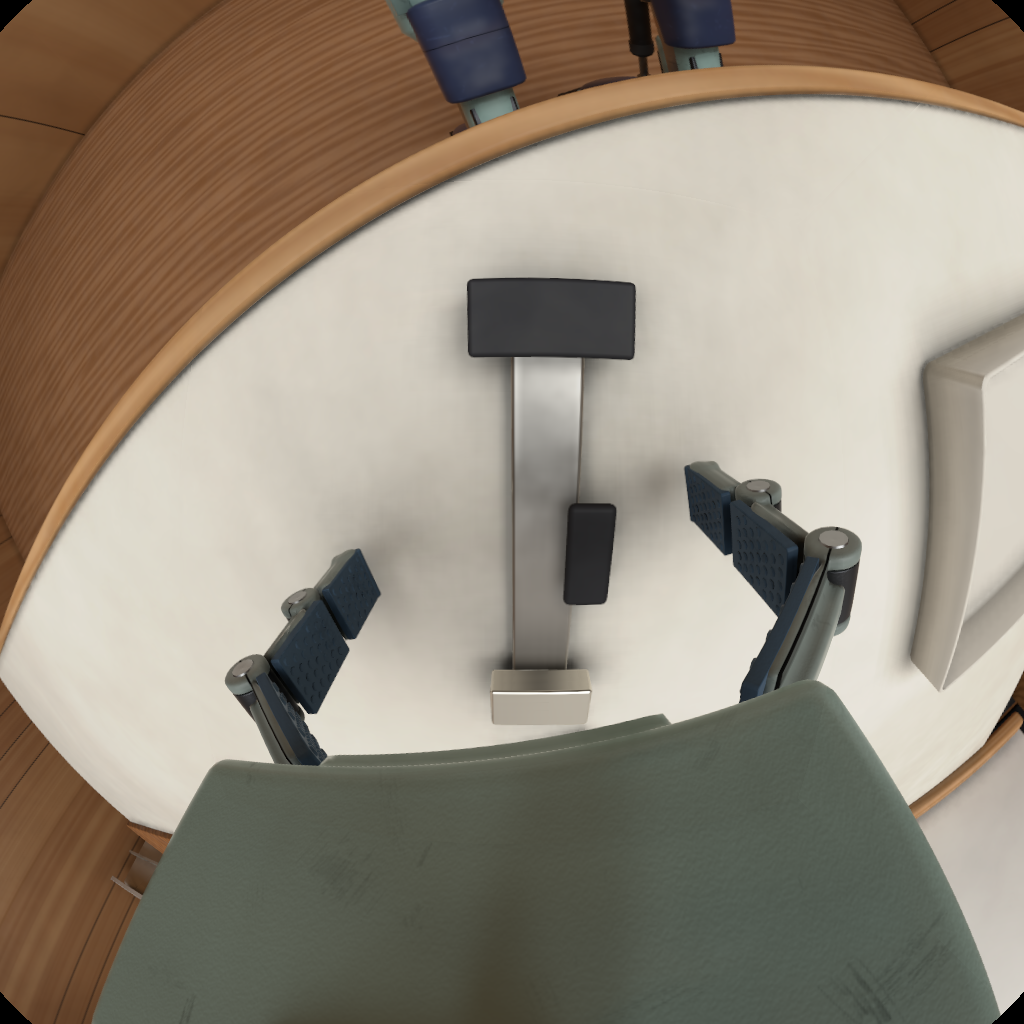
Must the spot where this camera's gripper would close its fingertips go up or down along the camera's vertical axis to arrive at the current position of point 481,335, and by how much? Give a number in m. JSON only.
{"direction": "up", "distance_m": 0.069}

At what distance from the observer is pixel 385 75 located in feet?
1.917

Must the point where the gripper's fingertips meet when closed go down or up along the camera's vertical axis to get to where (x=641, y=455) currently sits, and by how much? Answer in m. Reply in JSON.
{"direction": "up", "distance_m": 0.035}

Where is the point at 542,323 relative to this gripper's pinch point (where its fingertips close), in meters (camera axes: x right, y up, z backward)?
(0.006, 0.072, 0.038)

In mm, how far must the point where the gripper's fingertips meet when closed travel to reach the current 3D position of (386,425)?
78

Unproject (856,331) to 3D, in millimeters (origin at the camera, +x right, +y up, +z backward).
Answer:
(177, 93, -153)

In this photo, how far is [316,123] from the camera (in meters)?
0.630

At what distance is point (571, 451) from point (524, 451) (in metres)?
0.020

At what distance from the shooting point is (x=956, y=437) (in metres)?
0.141

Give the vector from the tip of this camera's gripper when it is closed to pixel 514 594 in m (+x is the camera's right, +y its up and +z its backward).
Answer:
(-0.003, -0.031, -0.033)

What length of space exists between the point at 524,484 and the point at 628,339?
7.6 centimetres

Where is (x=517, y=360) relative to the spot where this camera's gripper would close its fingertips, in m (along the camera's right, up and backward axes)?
(-0.002, 0.070, 0.009)

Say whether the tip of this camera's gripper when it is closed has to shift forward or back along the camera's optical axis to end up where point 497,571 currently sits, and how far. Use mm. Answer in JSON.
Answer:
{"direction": "forward", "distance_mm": 37}

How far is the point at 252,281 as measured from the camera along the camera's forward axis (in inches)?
5.80

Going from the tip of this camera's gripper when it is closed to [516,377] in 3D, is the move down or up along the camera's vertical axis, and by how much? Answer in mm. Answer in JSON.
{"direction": "up", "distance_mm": 63}

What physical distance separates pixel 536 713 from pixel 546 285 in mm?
197

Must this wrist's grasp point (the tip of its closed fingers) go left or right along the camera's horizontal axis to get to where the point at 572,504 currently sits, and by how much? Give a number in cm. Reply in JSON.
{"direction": "right", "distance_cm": 2.0}

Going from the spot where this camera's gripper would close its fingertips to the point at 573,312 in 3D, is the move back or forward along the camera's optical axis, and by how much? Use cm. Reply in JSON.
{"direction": "back", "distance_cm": 4.0}

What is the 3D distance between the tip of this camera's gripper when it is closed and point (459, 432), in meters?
0.053

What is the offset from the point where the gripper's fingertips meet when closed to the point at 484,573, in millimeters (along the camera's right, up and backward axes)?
(-18, -21, -38)
